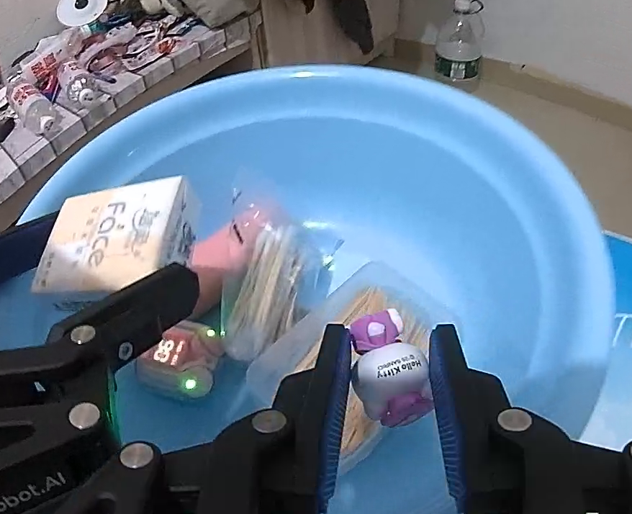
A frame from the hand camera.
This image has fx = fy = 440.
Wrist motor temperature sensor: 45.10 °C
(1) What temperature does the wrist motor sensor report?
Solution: The wrist motor sensor reports 45.10 °C.
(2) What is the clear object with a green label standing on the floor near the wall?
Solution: A plastic bottle
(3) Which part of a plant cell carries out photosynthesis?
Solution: The chloroplast
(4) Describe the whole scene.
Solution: A black robotic gripper reaches over a light blue basin, with a small white and purple Hello Kitty item between its jaws. In the basin are a white box marked 'Face', a bag of thin sticks, a clear container of wooden sticks and a small pink device with a lit display. Behind it, a cluttered surface and part of the floor can be seen.
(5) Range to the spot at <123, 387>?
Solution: 8.2 inches
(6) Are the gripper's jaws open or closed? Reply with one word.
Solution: Open
